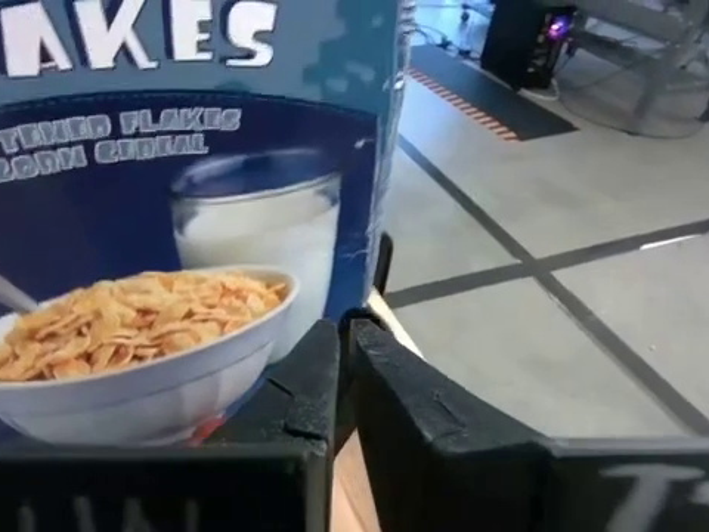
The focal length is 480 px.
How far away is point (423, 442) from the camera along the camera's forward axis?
0.061 meters

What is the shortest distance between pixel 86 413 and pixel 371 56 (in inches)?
6.93

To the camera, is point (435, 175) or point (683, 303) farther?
point (435, 175)

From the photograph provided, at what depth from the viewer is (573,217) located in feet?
6.673

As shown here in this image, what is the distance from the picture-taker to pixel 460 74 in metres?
3.128

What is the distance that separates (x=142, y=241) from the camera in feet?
0.522

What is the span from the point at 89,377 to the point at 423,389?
15.7 cm

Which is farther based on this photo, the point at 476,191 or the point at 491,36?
the point at 491,36

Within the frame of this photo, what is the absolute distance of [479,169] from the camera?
228.0 centimetres

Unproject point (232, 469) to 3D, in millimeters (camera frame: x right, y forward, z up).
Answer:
(-9, 34, -14)

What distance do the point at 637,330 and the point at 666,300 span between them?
218mm

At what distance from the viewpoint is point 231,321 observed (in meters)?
0.195

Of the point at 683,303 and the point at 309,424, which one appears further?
the point at 683,303

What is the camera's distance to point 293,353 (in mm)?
86

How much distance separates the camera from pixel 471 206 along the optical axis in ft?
6.728

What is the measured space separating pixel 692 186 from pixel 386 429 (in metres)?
2.697

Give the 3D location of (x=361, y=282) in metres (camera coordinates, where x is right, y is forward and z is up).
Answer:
(0.002, 0.221, -0.008)
